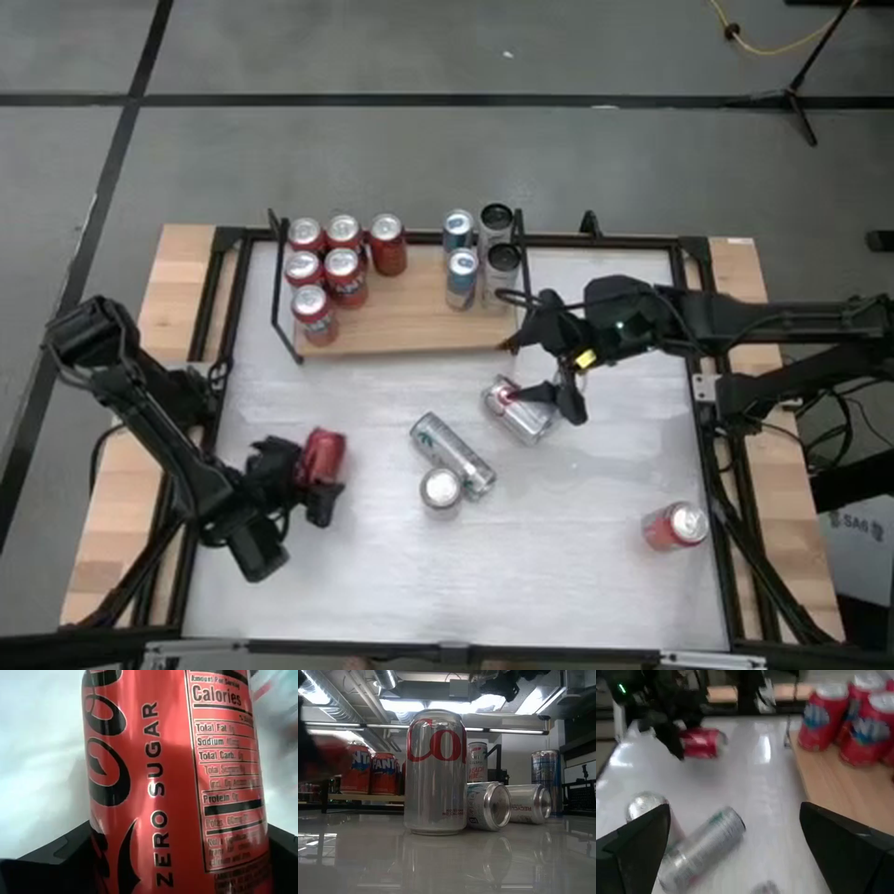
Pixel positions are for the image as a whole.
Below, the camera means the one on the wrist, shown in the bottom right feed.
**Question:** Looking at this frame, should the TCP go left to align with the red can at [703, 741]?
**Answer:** Yes

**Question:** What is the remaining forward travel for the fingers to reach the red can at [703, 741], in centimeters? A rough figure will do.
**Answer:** Around 26 centimeters forward.

